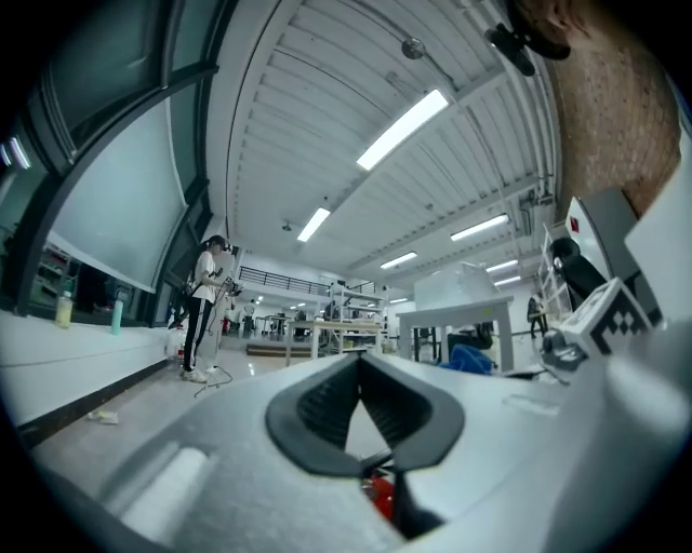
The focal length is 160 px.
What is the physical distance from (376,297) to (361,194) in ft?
9.324

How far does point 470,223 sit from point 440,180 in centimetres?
140.8

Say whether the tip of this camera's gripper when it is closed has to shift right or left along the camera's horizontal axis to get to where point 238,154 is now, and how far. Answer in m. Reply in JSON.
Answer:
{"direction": "left", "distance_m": 1.567}

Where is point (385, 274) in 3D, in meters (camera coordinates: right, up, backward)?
(1.034, -0.032, -5.022)

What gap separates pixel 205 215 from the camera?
2254mm

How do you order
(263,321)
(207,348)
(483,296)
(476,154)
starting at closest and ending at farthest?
(483,296) < (476,154) < (207,348) < (263,321)

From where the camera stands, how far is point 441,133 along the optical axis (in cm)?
144.3

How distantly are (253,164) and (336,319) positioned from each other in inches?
152.36

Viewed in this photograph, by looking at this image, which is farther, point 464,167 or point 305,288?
point 305,288

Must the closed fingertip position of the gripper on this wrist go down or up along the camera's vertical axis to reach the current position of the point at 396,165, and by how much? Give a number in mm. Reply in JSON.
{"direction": "up", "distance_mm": 1549}

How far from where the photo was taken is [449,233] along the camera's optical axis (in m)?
3.274

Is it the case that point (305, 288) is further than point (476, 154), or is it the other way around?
point (305, 288)

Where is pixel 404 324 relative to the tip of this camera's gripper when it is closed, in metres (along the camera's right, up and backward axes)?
(0.270, -0.216, -0.711)

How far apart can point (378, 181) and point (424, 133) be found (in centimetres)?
97.3

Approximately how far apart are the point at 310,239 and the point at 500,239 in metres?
4.693

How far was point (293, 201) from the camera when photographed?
262.8 cm

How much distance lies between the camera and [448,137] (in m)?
1.478

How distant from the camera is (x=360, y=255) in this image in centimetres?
443.3

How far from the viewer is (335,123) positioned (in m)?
1.463

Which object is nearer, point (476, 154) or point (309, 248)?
point (476, 154)

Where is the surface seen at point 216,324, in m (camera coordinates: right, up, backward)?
(-2.116, -0.795, -2.057)

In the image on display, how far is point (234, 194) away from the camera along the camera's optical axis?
231.6 cm

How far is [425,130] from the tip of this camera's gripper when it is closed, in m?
2.182

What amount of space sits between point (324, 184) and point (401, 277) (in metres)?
3.602

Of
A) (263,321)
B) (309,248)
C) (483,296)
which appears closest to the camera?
(483,296)

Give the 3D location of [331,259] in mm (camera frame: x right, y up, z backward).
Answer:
(-605, 410, -4672)

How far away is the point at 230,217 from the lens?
276.6 centimetres
